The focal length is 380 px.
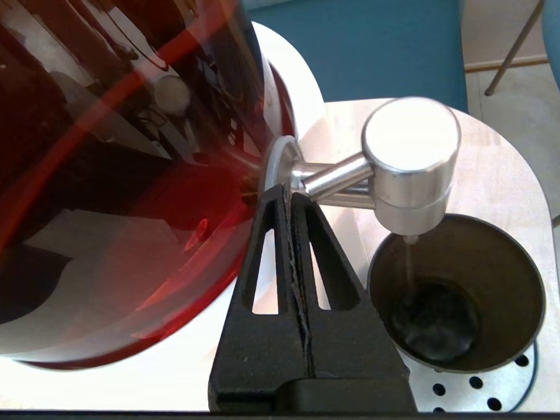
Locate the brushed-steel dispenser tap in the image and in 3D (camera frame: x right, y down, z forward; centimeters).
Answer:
(410, 164), at (3.4, -1.2, 10.4)

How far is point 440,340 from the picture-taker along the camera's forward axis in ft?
0.894

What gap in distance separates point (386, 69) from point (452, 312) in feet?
2.396

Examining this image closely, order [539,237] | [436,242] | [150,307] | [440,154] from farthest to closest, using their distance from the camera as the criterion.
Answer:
[539,237] > [436,242] > [150,307] > [440,154]

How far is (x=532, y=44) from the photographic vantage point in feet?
4.065

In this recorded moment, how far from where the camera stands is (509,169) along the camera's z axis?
0.373 meters

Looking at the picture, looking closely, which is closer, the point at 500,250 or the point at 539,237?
the point at 500,250

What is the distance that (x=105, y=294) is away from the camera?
11.1 centimetres

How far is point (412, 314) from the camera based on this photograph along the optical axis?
284 mm

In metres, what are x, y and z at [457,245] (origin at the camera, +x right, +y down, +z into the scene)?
(0.102, 0.021, 0.227)

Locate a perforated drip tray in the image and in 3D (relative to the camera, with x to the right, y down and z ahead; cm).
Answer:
[465, 391], at (12.5, 12.3, 26.4)

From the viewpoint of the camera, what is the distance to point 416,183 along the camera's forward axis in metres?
0.107

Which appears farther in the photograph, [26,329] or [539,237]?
[539,237]

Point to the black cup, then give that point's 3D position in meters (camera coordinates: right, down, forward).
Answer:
(459,292), at (0.126, 0.058, 0.277)

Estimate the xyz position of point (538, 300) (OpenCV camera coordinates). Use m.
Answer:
(0.118, 0.042, 0.182)

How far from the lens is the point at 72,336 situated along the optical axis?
0.389 feet

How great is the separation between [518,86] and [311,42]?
73.9 cm

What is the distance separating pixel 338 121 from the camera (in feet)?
1.488

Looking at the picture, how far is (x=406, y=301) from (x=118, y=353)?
0.712 ft

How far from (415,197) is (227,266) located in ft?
0.221
